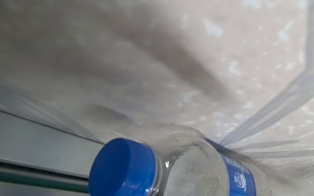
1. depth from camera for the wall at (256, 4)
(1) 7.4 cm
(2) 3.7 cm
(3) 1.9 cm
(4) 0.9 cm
1
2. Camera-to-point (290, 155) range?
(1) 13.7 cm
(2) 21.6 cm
2
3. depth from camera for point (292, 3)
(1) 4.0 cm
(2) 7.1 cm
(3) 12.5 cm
2
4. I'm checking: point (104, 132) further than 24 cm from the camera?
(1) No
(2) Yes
1
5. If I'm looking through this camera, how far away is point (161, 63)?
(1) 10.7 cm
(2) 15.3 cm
1
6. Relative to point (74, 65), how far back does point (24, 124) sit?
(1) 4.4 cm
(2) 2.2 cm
1
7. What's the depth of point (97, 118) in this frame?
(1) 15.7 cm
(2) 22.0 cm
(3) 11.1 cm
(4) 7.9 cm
1
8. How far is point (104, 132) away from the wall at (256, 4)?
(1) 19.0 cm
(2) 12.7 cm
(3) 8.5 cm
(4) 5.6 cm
2
